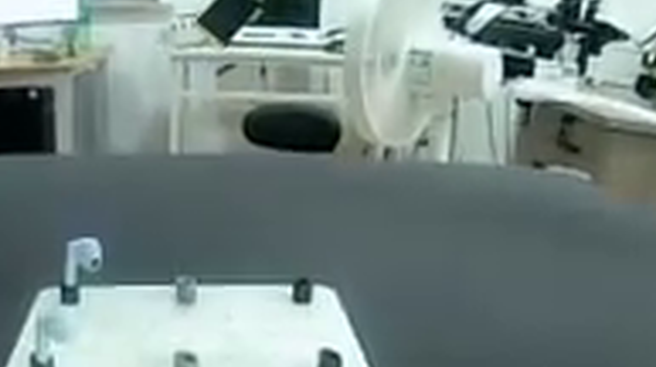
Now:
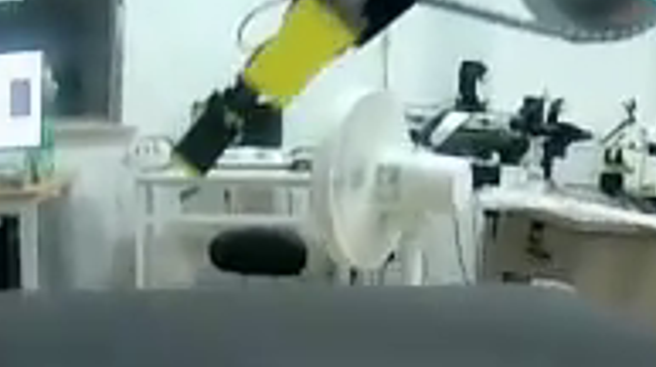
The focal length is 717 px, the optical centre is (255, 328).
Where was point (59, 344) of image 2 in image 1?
[89, 199]
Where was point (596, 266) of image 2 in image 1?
[623, 163]
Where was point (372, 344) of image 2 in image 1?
[386, 210]
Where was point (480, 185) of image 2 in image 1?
[513, 75]
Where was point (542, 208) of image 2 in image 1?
[573, 103]
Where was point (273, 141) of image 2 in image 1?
[308, 21]
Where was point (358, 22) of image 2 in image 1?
out of view
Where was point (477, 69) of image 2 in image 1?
out of view
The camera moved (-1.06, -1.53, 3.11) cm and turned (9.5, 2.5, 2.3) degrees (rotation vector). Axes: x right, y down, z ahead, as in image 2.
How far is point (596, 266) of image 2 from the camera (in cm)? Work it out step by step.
Match in image 1: (623, 163)
Lens distortion: too large to triangulate
Depth by eye ≈ 149.8 cm
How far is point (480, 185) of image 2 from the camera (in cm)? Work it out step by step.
Match in image 1: (513, 75)
Lens distortion: too large to triangulate
Depth by eye ≈ 178.5 cm
